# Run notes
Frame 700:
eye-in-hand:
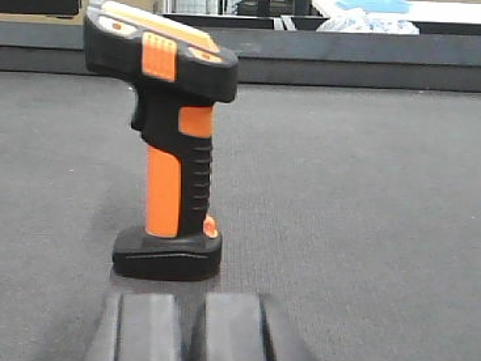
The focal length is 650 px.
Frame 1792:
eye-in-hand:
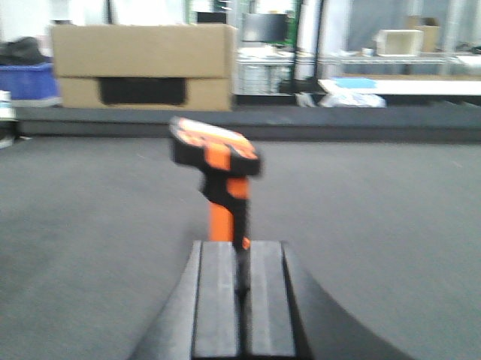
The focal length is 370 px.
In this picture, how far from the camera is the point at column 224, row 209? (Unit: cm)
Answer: 41.5 centimeters
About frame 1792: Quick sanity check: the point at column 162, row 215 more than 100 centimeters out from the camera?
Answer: no
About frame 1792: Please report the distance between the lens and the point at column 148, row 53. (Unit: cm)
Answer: 100.3 centimeters
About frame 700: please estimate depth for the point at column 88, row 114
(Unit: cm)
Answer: 80.5 centimeters
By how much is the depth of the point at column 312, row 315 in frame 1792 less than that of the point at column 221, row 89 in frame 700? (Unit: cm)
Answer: 31.2 centimeters
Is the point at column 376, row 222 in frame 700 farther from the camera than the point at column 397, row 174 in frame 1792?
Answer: no
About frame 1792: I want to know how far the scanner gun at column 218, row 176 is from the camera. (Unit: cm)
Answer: 40.1 centimeters
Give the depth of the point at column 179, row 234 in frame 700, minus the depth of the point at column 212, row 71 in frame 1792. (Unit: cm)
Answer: -58.0 centimeters
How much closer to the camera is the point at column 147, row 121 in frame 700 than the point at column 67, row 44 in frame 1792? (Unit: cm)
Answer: 59.8 centimeters
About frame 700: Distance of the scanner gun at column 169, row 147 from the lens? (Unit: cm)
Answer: 41.3 centimeters
